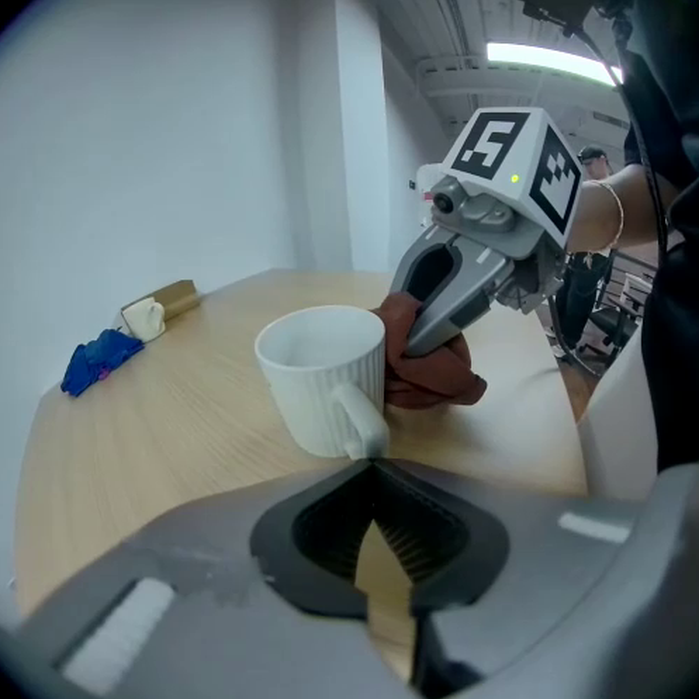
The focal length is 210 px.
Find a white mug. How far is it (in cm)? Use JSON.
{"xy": [319, 402], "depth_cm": 12.8}
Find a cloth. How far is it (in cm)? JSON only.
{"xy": [440, 377], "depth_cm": 15.0}
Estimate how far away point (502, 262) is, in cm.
10.9
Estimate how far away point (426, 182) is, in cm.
104.1
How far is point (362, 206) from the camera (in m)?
0.893
